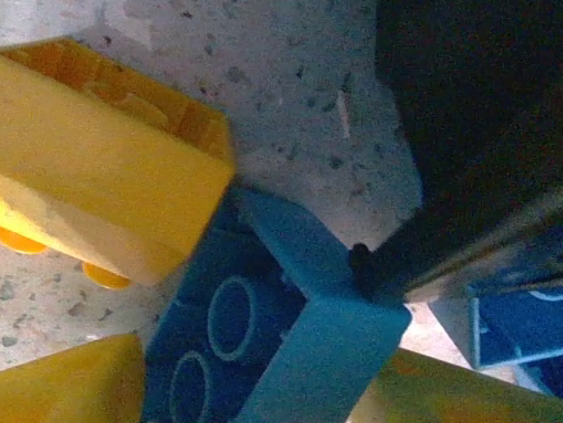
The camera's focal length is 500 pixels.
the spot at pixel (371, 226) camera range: 99 millimeters
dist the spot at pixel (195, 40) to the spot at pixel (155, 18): 7 millimeters
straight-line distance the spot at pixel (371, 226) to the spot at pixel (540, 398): 39 millimeters
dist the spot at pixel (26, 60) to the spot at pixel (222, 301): 46 millimeters
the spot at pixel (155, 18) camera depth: 79 millimeters
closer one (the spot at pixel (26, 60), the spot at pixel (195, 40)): the spot at pixel (26, 60)
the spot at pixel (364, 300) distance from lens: 69 millimeters
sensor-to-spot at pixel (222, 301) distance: 82 millimeters
